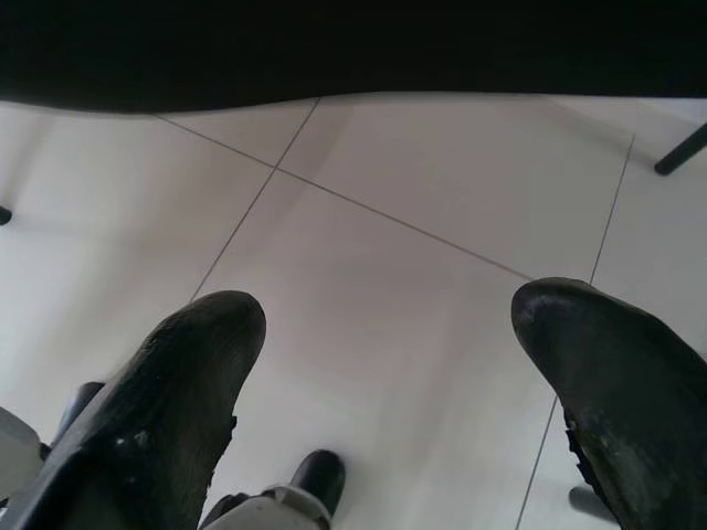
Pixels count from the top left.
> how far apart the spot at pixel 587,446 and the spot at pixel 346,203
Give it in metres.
approx. 0.743 m
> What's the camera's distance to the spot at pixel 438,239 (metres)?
approx. 0.788 m
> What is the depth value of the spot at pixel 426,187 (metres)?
approx. 0.828 m
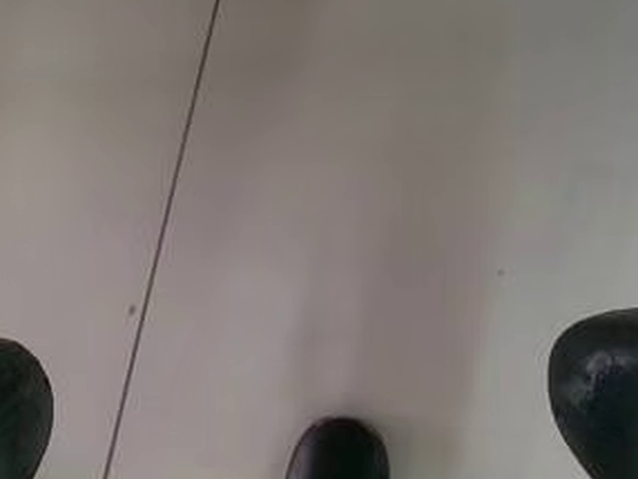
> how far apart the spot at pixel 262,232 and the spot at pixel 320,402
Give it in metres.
approx. 0.128 m
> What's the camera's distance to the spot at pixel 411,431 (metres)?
approx. 0.636 m
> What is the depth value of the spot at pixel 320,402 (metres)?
approx. 0.638 m
